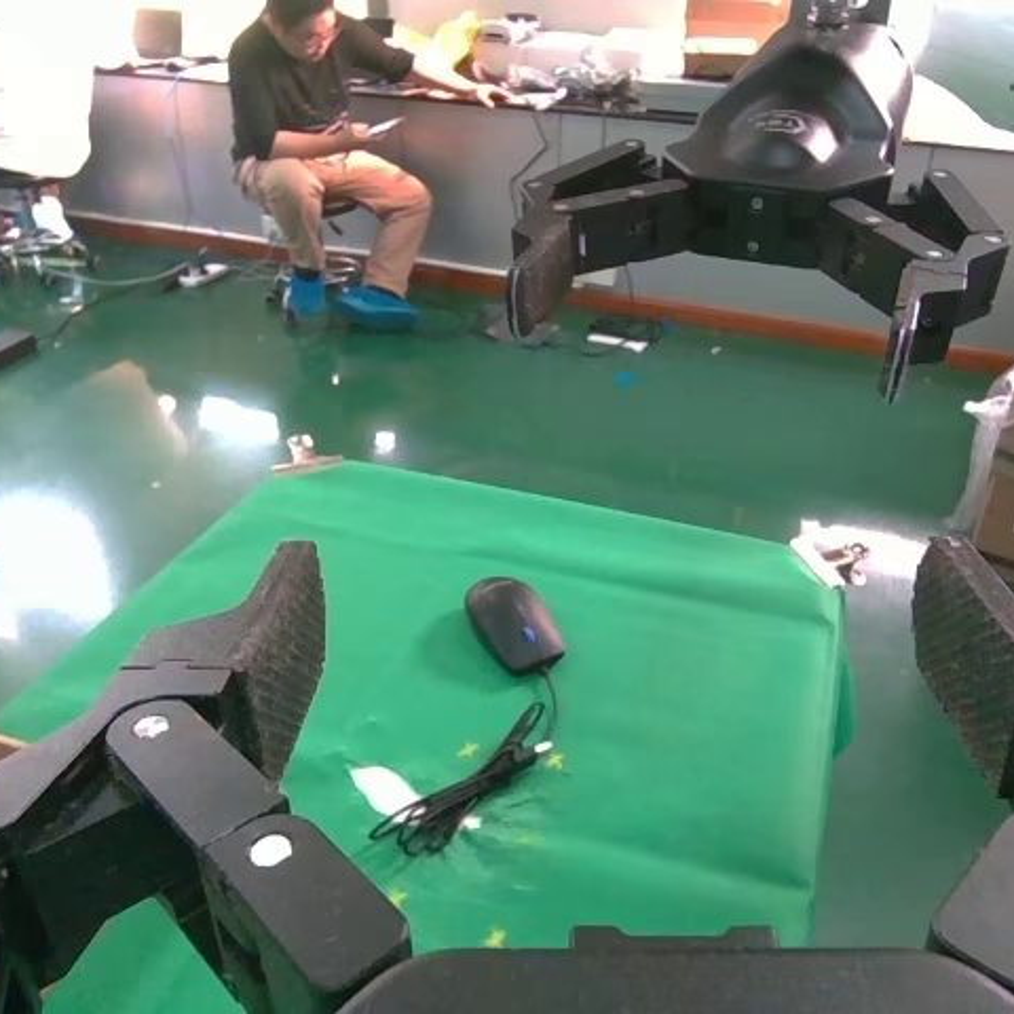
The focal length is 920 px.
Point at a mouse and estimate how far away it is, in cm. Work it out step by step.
Location: (512, 622)
Endpoints: (487, 646), (543, 605)
Apparent span = sqrt((543 - 487)^2 + (646 - 605)^2) = 69 px
Actual span: about 5.8 cm
Distance from the camera = focal length * actual span / apparent span = 920 * 5.8 / 69 = 77.3 cm
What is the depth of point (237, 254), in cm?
402.4
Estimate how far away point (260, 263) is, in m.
3.953
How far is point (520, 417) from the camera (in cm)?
282.8
